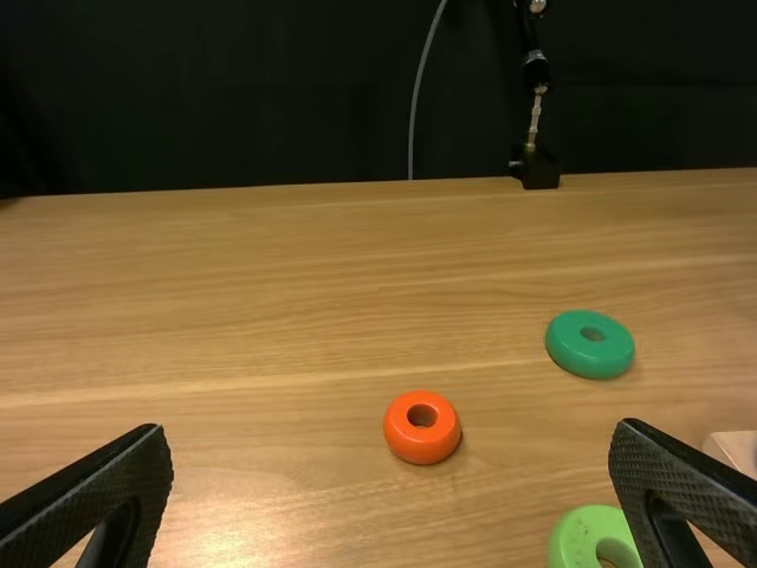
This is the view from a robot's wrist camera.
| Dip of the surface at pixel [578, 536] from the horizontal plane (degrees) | 2 |
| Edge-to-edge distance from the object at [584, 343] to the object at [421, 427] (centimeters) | 9.5 |
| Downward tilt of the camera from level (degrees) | 34 |
